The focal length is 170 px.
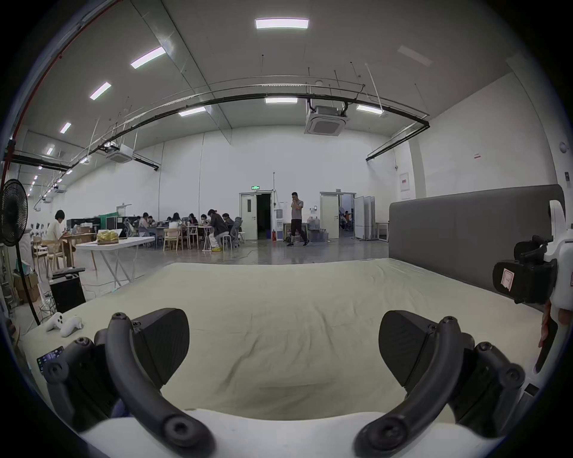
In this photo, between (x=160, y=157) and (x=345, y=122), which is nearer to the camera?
(x=345, y=122)

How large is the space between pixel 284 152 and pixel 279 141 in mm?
607

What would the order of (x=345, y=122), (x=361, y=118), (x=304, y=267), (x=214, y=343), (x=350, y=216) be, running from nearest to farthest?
(x=214, y=343), (x=304, y=267), (x=345, y=122), (x=361, y=118), (x=350, y=216)

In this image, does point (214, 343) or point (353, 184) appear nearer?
point (214, 343)

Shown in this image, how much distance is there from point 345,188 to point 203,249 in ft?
21.061

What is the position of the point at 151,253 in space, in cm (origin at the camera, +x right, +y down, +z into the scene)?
(-408.4, 71.0, 404.4)

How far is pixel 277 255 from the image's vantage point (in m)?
4.415

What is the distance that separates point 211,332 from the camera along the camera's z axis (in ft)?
1.471

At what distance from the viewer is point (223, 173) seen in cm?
706.8

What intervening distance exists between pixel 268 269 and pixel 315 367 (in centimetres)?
90.8

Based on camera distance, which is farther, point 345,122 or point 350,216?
point 350,216

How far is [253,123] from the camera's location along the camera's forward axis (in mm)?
6751

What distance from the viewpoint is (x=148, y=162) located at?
605.9 cm

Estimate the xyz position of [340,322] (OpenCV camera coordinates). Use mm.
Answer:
(185, 321, 511)

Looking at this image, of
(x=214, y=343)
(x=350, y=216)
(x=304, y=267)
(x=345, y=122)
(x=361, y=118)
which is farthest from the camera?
(x=350, y=216)

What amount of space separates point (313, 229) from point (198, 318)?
6.384 meters

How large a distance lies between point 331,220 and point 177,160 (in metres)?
7.985

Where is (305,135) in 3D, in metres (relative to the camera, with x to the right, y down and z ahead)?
(0.886, -4.418, 7.148)

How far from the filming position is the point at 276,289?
0.835m

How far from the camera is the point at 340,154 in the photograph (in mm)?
7303

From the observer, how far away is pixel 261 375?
0.968 ft

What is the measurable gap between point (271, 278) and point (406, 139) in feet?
21.320

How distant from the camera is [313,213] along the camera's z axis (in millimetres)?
7403
